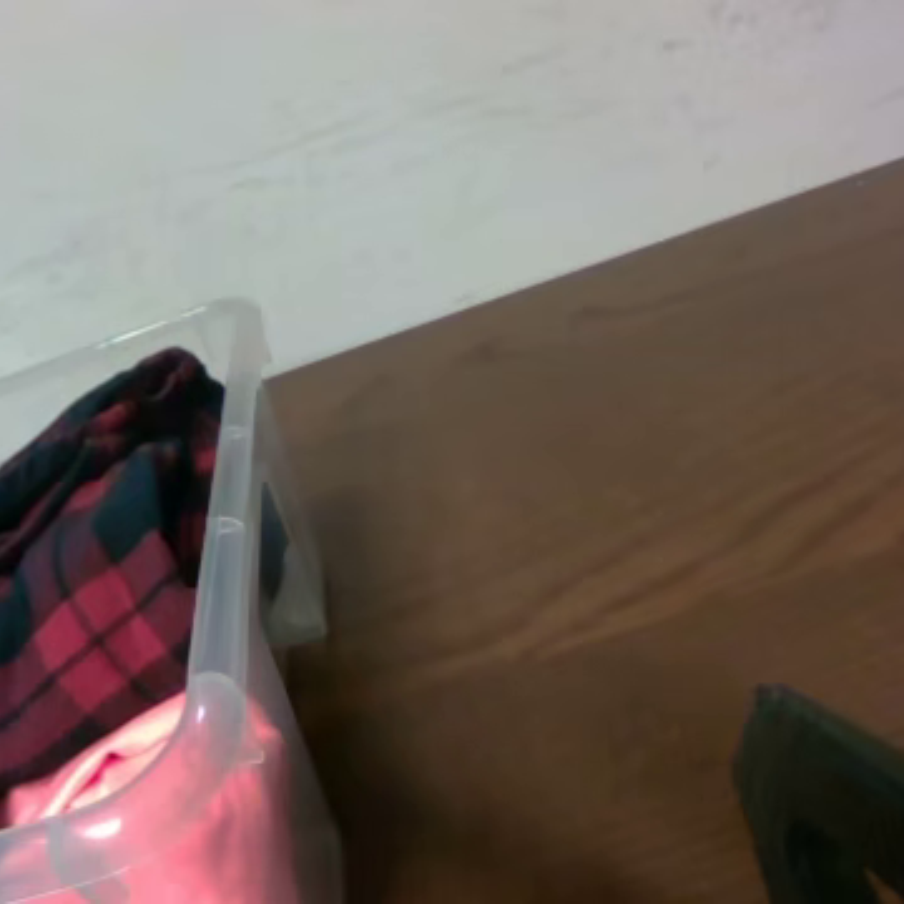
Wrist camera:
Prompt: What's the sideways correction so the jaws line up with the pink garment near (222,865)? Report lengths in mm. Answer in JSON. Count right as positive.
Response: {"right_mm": -24}

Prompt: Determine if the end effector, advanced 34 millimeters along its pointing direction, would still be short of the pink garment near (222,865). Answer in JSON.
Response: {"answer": true}

